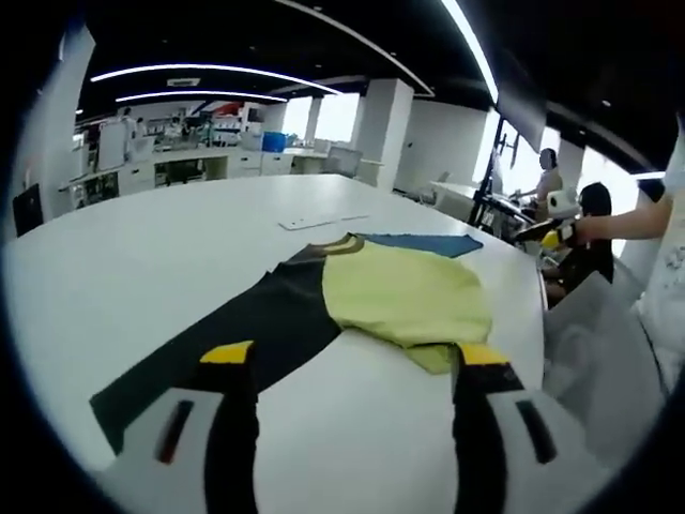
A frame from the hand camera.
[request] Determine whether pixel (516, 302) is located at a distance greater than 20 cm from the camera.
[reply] yes
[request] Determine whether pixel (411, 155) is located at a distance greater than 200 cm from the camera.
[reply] yes
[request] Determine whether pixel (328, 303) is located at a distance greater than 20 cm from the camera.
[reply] yes
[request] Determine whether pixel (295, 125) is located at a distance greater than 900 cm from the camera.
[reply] no
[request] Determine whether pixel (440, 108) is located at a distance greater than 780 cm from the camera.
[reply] no
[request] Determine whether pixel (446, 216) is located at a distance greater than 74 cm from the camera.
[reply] yes
